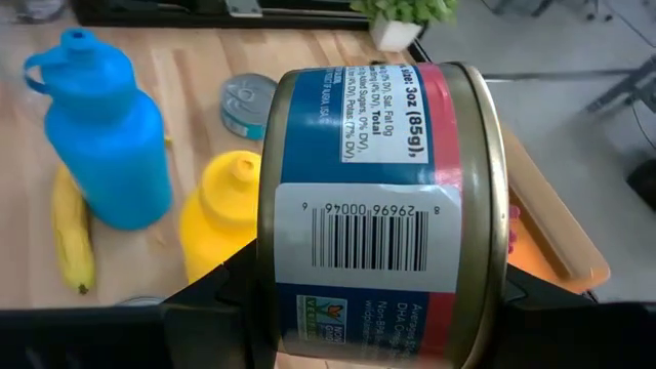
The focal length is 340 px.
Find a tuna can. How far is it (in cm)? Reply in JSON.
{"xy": [383, 215], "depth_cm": 5.9}
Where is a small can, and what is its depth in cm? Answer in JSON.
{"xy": [249, 88], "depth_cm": 42.5}
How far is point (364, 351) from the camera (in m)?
0.070
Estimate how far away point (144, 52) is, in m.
0.443
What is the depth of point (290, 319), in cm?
6.7
